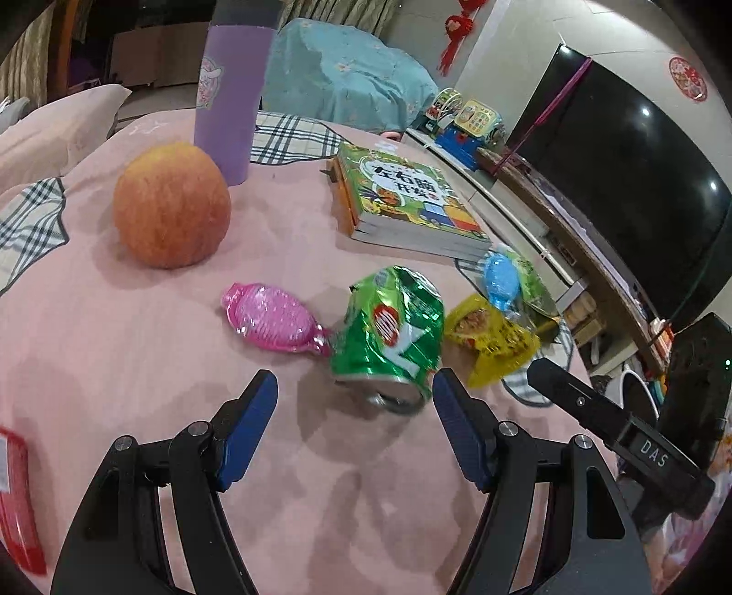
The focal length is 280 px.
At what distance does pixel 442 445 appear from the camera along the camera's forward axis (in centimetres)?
15.8

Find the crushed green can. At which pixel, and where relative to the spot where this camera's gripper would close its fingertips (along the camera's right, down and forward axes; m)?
[389, 334], offset (0.021, -0.016, 0.023)

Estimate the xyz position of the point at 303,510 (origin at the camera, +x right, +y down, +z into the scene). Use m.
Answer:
(-0.025, 0.106, 0.113)

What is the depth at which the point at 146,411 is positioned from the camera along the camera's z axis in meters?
0.11

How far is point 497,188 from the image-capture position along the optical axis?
3.495 ft

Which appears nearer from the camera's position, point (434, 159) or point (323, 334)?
point (323, 334)

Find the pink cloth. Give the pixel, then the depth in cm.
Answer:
[137, 366], 12.6 cm

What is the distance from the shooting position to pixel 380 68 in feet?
3.87

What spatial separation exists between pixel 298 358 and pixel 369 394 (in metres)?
0.05

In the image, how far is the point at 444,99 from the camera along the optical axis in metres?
1.20

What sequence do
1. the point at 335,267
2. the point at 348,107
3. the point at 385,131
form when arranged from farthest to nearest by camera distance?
the point at 385,131 → the point at 348,107 → the point at 335,267

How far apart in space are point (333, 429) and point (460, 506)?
9.8 cm

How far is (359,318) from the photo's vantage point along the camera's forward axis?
146 millimetres

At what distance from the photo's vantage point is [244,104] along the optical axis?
19.7 cm

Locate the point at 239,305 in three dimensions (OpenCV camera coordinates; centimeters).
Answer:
(-6.7, 0.3, 16.1)

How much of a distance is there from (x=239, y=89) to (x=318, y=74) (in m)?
1.38

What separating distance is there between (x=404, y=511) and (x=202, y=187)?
0.764 ft

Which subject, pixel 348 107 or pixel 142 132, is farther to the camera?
pixel 348 107

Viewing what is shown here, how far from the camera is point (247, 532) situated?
3.79 inches
